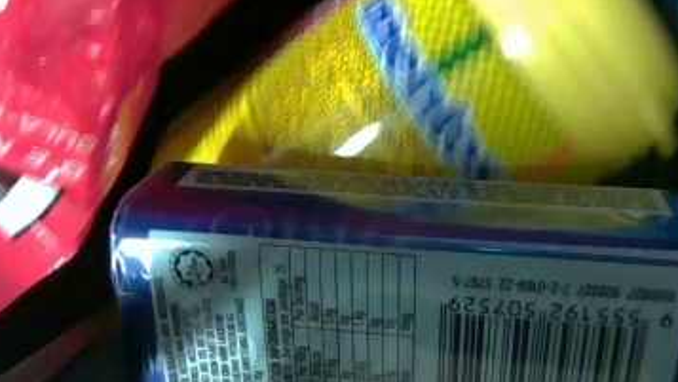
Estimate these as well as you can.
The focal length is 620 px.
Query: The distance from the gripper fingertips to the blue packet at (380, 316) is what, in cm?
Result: 2.2 cm
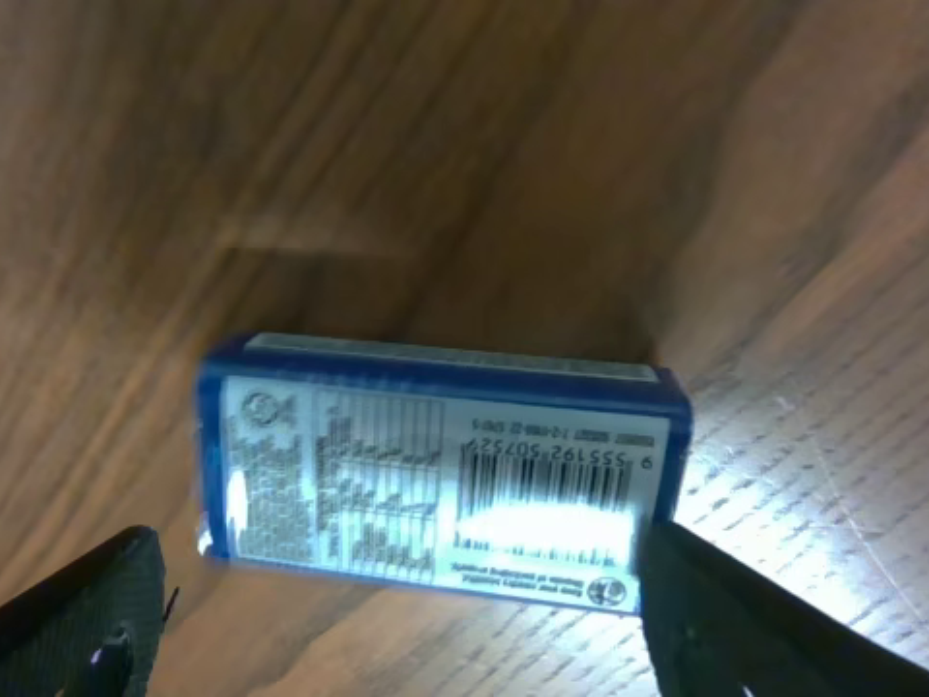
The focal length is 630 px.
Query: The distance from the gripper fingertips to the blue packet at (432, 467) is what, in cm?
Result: 1.7 cm
